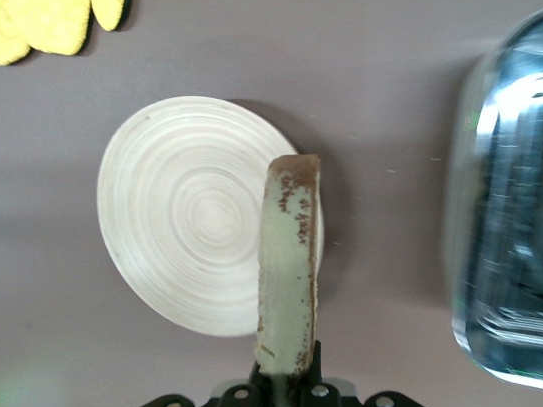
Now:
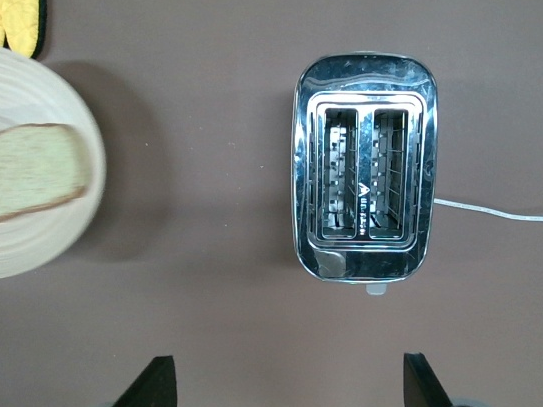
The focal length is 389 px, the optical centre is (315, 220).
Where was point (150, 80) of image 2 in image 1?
[251, 51]
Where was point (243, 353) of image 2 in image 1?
hidden
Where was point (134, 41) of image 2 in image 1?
out of view
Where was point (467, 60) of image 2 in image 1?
out of view
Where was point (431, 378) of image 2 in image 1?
on the gripper
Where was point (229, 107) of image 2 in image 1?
[353, 88]
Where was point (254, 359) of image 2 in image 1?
out of view
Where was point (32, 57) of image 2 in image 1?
[118, 25]
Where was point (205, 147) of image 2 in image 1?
[317, 142]
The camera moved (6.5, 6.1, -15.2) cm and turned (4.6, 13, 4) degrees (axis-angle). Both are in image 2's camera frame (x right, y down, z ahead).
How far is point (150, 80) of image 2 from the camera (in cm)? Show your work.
Same point in image 1: (251, 51)
Lens distortion: small
With the camera's turn undone = (251, 51) rotated by (-4.6, -13, -4) degrees = (147, 85)
Disparity in y = 85 − 80 = 5 px, too small to triangulate
Depth by eye ≈ 57.2 cm
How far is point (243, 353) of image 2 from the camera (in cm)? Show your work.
Same point in image 1: hidden, so can't triangulate
Depth by eye ≈ 64.9 cm
